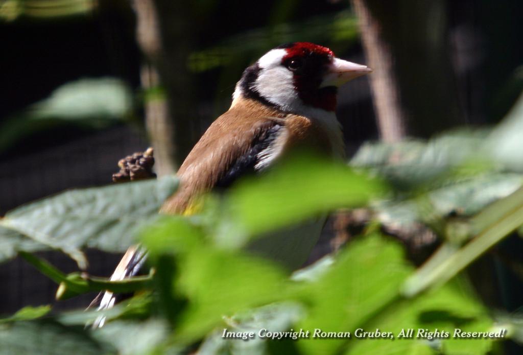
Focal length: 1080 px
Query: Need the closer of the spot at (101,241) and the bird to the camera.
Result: spot at (101,241)
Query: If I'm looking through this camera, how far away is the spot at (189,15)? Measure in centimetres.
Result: 41.2
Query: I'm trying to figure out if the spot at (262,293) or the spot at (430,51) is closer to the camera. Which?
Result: spot at (262,293)
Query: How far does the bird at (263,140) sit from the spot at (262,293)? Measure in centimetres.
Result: 17.1
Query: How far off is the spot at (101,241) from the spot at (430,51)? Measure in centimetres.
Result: 16.2
